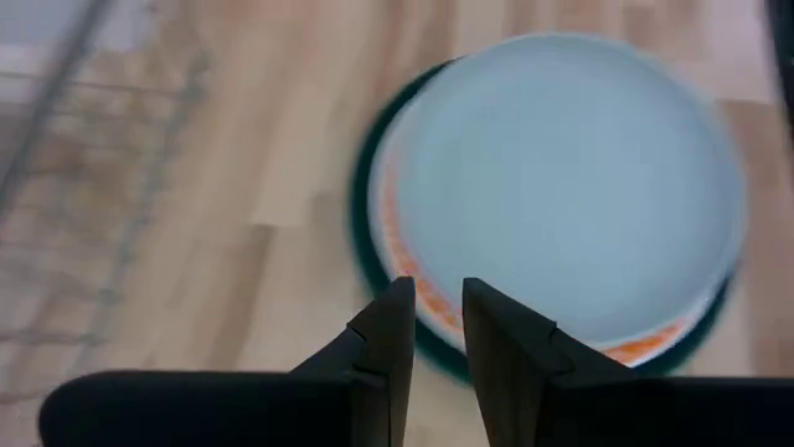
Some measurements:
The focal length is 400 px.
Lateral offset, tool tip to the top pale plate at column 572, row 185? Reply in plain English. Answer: Just about 104 mm right.
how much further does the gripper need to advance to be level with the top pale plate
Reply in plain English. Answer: 166 mm more.
